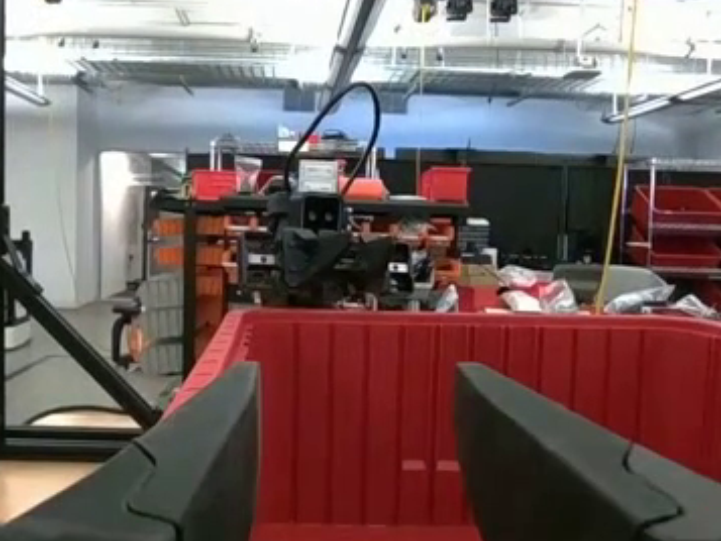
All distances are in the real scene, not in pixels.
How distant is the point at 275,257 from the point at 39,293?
0.308 metres

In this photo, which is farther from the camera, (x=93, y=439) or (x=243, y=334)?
(x=93, y=439)

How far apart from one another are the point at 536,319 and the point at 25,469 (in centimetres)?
56.3

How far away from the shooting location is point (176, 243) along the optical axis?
107.36 inches

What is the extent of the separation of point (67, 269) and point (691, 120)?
5.385 meters

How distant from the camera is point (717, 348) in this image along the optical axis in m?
0.576

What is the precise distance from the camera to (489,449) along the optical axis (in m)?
0.093

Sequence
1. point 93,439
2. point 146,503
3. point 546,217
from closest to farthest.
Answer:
point 146,503
point 93,439
point 546,217

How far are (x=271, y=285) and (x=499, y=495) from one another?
0.525m

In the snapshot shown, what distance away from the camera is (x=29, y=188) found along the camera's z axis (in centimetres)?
528.2

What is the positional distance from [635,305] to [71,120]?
4.615m

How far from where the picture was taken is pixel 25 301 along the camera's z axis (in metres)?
0.709

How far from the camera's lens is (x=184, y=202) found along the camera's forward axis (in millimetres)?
2667

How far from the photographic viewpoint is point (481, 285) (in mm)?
2810

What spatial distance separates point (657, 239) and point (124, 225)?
13.683 ft

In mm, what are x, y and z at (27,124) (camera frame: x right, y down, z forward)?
(-2828, -1245, 5279)

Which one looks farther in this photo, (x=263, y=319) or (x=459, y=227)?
(x=459, y=227)

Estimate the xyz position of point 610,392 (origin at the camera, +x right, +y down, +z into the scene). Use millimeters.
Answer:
(227, 112, 622)

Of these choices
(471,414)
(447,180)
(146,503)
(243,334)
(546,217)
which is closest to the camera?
(146,503)

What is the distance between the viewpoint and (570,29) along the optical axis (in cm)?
472.0

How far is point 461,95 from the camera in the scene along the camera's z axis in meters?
5.436

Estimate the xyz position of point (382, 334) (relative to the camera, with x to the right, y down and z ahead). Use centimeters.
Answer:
(1.8, 5.7, 59.6)
